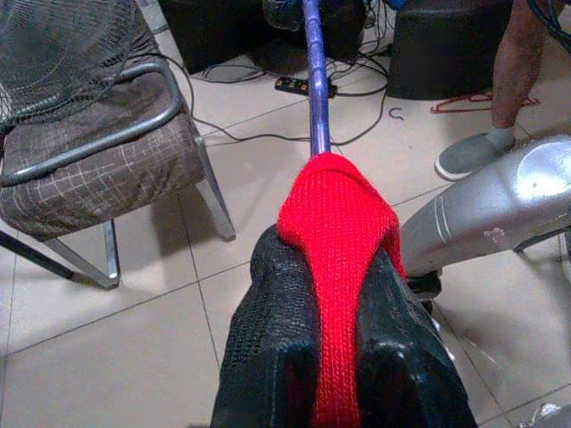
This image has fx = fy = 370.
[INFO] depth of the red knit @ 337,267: 6 centimeters
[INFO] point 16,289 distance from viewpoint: 106 centimeters
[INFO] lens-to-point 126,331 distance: 95 centimeters
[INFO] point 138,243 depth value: 109 centimeters
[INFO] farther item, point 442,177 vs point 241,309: Point 442,177
